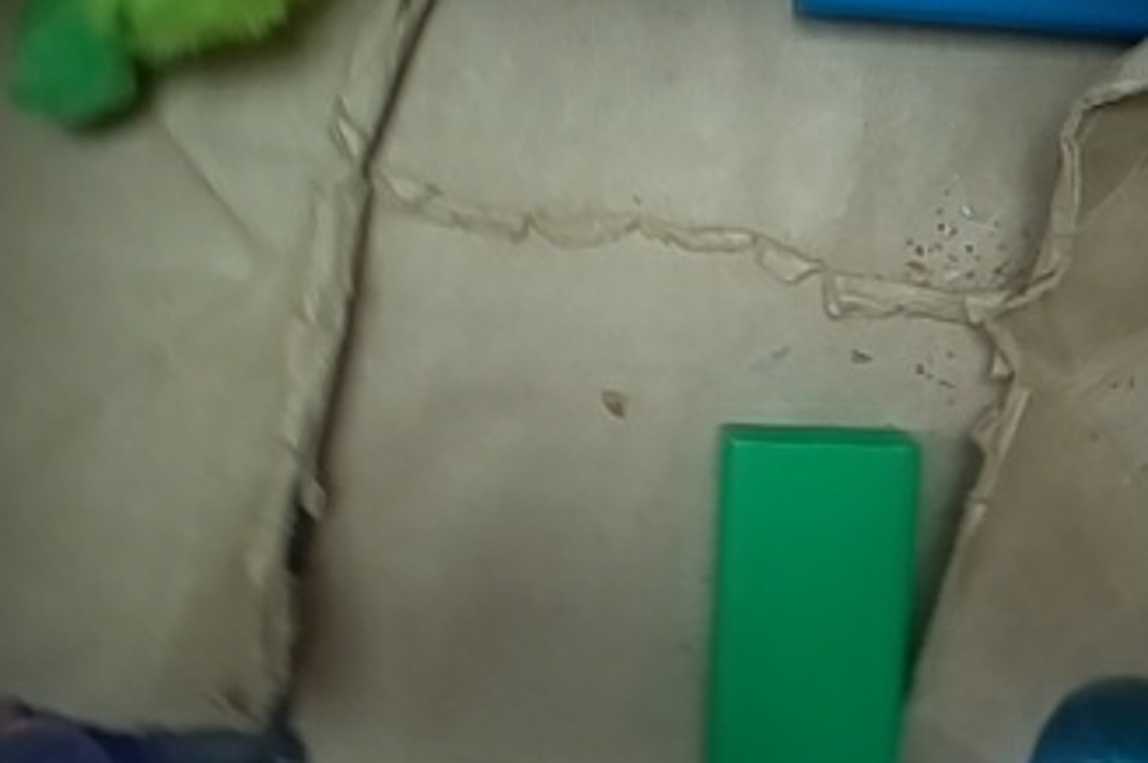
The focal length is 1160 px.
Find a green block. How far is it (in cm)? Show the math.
Position in the image: (817, 498)
Endpoints: (716, 619), (911, 629)
Size in the image = √((911 − 716)² + (629 − 619)²) = 195 px
True size ≈ 2.9 cm
Depth = focal length × true size ÷ size in the image = 1160 × 2.9 ÷ 195 = 17.3 cm
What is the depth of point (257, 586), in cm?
18.0
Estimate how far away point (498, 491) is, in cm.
18.2
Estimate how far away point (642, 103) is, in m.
0.174
